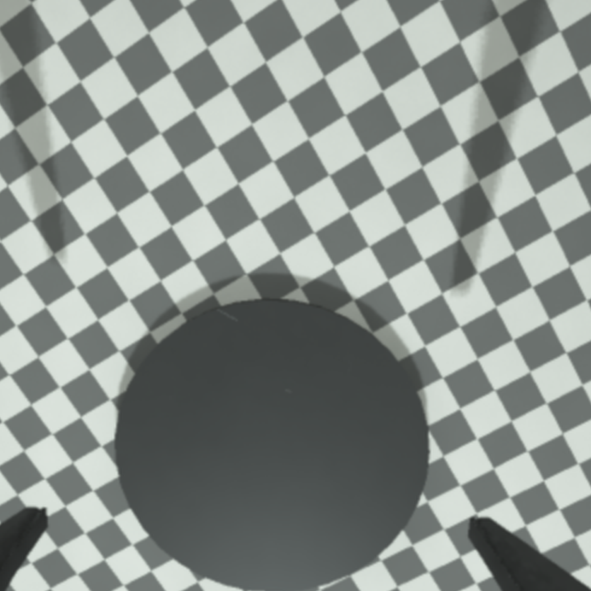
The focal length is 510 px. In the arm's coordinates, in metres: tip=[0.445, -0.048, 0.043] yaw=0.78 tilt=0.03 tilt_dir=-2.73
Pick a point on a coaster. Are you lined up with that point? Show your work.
Coaster: at (272, 446)
Going straight down, the gripper lands at: (261, 466)
Offset right in the image ≈ 0.004 m
Offset up in the image ≈ 0.006 m
Image right, in the arm's axes = (cos(yaw), sin(yaw)) = (cos(0.78), sin(0.78)) = (0.711, 0.703)
Image up, in the arm's axes = (-sin(yaw), cos(yaw)) = (-0.703, 0.711)
Move = offset right · image right + offset up · image up = 0.004 · (0.711, 0.703) + 0.006 · (-0.703, 0.711) = (-0.001, 0.007) m
Goal = tip + move = (0.445, -0.048) + (-0.001, 0.007) = (0.444, -0.041) m
Length of the move = √((-0.001)² + 0.007²) = 0.007 m
Lined up (within 0.02 m)? 0.007 < 0.02, so yes
